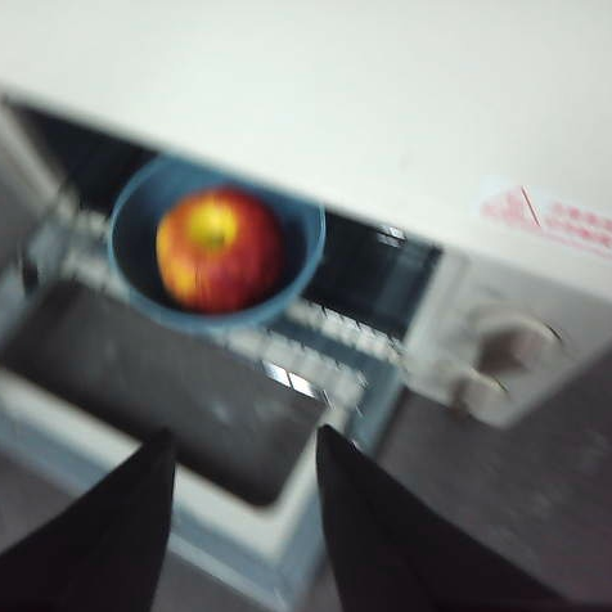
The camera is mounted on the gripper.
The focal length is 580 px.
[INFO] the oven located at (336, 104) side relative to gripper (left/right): right
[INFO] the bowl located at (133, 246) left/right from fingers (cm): 6.3 left
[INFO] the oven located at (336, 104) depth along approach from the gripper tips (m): 0.162
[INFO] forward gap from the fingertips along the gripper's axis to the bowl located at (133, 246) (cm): 21.8
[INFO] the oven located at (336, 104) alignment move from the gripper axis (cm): 4.0 right / 6.3 up
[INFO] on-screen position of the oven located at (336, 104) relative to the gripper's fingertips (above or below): above
